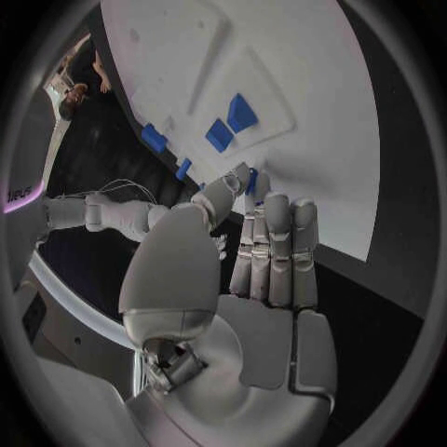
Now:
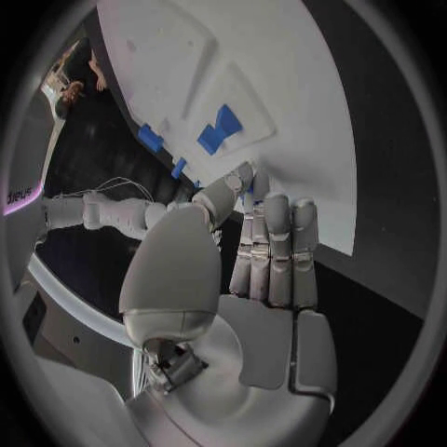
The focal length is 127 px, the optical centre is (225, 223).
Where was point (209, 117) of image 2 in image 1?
[219, 111]
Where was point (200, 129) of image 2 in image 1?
[209, 125]
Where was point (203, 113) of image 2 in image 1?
[212, 105]
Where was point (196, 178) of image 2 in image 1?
[201, 179]
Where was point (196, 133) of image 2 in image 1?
[204, 130]
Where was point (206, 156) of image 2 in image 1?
[214, 155]
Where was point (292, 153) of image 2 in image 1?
[312, 150]
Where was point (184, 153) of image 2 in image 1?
[190, 153]
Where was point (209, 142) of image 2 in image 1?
[218, 138]
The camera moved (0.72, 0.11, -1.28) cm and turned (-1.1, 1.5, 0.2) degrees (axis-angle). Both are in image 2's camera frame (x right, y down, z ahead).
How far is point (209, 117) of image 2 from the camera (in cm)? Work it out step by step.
Match in image 1: (219, 111)
Lens distortion: too large to triangulate
Estimated depth ≈ 10.4 cm
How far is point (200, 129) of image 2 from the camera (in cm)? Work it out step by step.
Match in image 1: (209, 125)
Lens distortion: too large to triangulate
Estimated depth ≈ 12.9 cm
